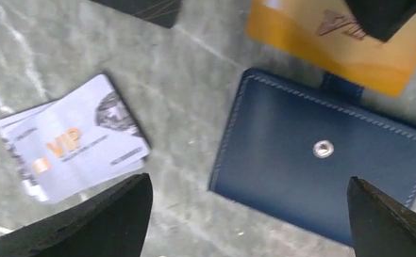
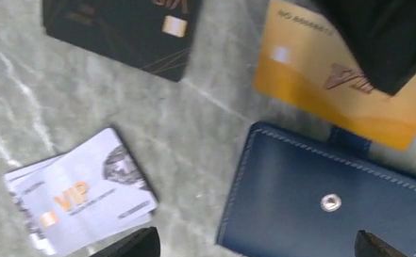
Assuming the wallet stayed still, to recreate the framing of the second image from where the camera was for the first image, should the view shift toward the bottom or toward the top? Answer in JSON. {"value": "toward the top"}
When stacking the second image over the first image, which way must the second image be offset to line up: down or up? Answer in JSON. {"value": "up"}
